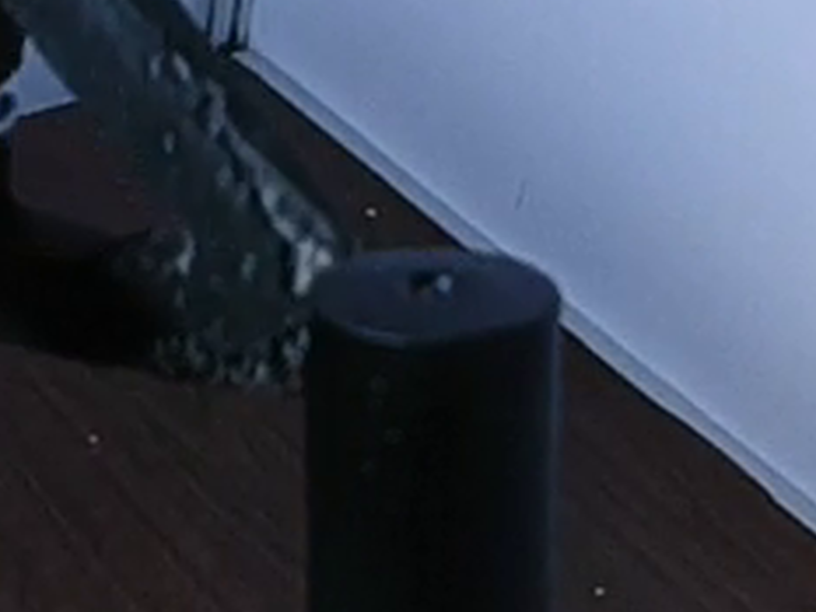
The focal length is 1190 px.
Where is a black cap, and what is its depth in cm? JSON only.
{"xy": [429, 379], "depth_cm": 5.9}
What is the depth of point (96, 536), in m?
0.53
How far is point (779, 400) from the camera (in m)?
0.66
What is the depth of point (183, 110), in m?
0.09
